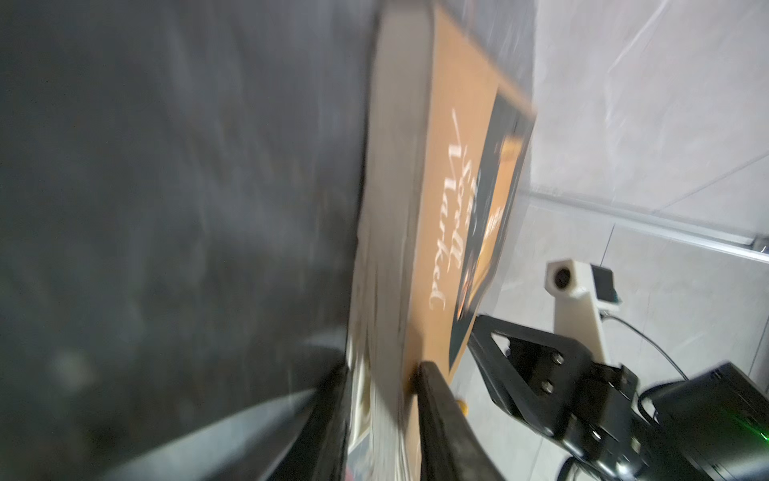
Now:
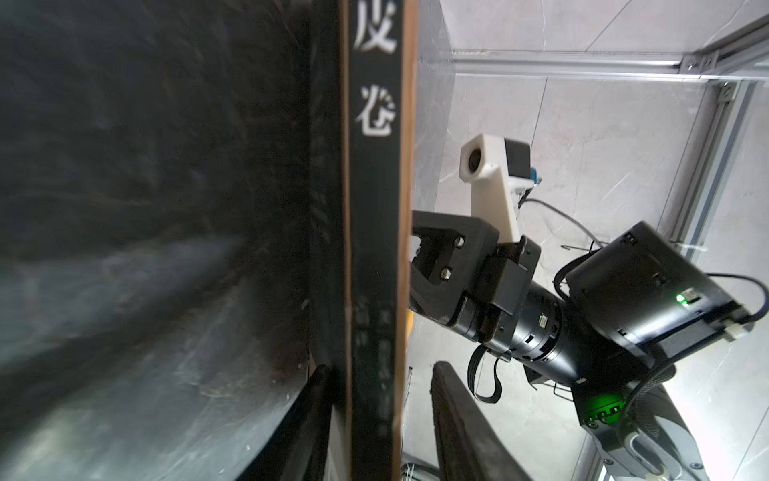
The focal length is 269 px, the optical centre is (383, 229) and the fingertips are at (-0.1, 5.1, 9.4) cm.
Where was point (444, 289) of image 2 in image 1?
[547, 401]
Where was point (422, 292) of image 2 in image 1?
[526, 399]
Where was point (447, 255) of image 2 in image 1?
[547, 369]
